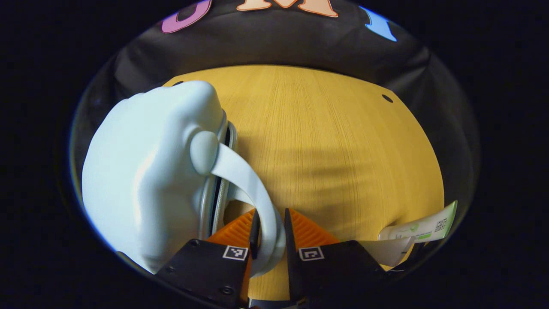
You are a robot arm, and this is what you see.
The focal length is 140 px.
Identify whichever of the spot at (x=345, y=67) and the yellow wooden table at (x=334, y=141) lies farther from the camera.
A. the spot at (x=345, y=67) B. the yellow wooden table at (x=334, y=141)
A
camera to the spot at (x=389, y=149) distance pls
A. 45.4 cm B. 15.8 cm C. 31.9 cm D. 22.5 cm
D
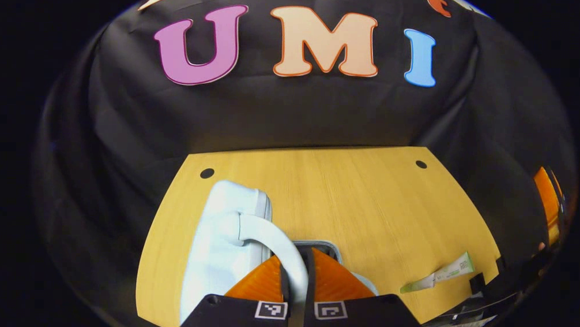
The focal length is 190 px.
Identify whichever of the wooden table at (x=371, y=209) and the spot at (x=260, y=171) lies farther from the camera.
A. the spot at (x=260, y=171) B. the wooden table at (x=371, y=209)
A
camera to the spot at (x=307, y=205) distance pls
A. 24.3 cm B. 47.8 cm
B
